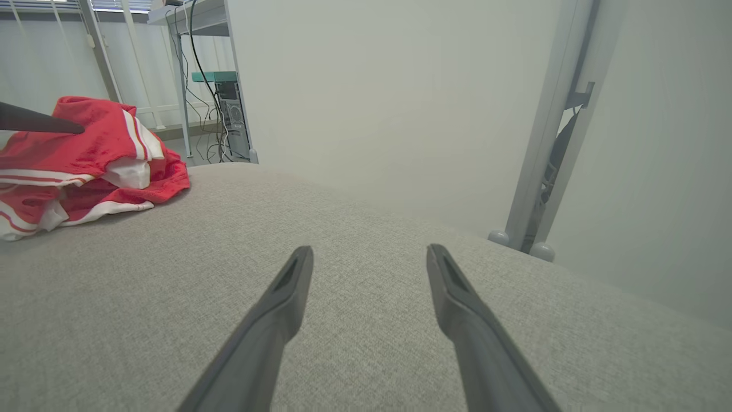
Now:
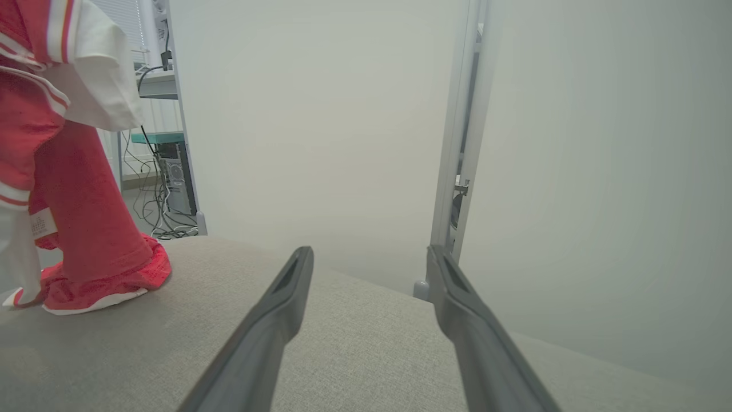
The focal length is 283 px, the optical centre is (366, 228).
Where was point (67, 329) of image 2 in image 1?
[50, 240]
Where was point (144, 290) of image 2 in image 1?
[149, 204]
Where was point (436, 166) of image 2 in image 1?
[543, 66]
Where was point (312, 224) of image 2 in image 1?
[366, 160]
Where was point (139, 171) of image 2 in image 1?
[206, 118]
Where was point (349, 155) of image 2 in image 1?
[415, 63]
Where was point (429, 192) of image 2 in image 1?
[527, 107]
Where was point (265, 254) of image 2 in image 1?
[303, 180]
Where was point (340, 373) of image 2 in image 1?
[381, 341]
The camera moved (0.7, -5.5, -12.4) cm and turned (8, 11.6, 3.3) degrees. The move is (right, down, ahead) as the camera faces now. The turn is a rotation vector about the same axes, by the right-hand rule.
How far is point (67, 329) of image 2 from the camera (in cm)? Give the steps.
In image 1: (50, 240)
Lens distortion: too large to triangulate
Depth ~ 30.2 cm
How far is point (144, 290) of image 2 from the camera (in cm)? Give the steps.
In image 1: (149, 204)
Lens distortion: small
Corrected for the turn = (149, 204) rotated by (-8, -11.6, -3.3) degrees = (39, 260)
Shift in x = 39 - 144 = -105 px
Pixels from centre = 39 - 366 = -327 px
Depth = (focal length * move right - pixels from centre * move ahead) / shift = (283 * 0.7 - (-327) * (-12.4)) / (-105) = (198.1 - 4054.8) / (-105) = -3856.7 / (-105) = 36.7 cm
